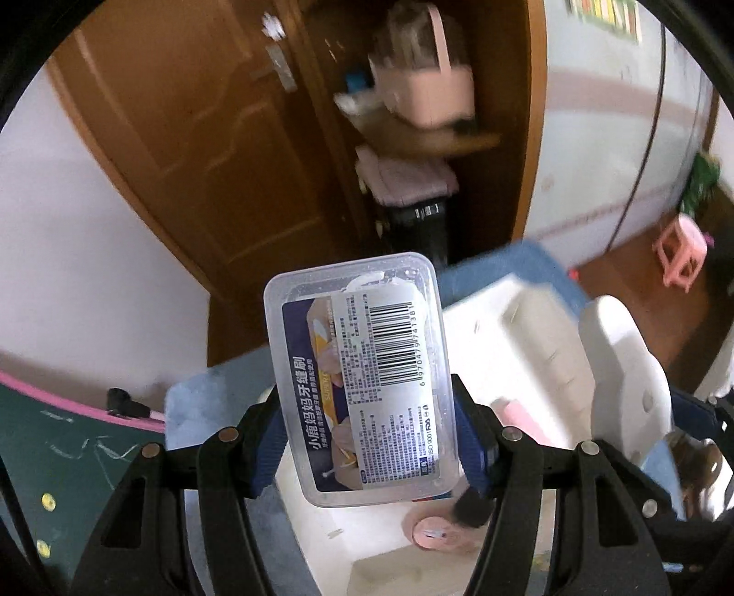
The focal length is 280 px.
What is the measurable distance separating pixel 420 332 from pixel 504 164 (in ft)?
2.22

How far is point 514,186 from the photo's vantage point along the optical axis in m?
0.58

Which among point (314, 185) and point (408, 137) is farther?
point (314, 185)

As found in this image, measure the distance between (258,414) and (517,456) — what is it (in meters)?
0.08

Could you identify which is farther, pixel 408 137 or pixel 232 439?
pixel 408 137

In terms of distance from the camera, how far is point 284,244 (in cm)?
129.4

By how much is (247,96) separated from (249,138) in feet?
0.57

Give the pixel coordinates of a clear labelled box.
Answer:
(363, 372)

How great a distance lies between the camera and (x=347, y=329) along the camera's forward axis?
0.304 feet

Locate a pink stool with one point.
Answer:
[681,250]

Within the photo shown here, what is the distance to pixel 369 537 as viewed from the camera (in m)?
0.23

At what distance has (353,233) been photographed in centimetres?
137.4

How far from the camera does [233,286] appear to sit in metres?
1.39

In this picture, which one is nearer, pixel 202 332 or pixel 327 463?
pixel 327 463

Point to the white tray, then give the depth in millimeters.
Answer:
(505, 330), 319 millimeters

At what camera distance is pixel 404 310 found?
9.3 cm

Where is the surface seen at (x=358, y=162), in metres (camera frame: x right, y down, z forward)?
(-0.036, -0.554, 0.981)

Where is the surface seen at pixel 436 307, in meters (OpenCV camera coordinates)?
(0.023, 0.000, 0.093)

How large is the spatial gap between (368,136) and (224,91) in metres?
0.59

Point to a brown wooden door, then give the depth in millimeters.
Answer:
[193,151], 790 millimeters

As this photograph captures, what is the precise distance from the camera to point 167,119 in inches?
25.32
